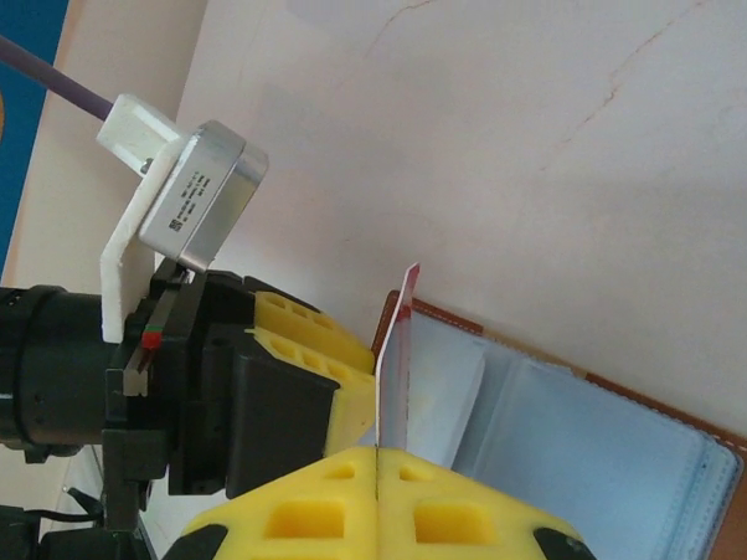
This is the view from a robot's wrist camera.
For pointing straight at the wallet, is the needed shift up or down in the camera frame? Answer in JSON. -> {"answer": "down"}
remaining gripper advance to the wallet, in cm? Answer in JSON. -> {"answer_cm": 2.3}
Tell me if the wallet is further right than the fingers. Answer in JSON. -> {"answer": true}
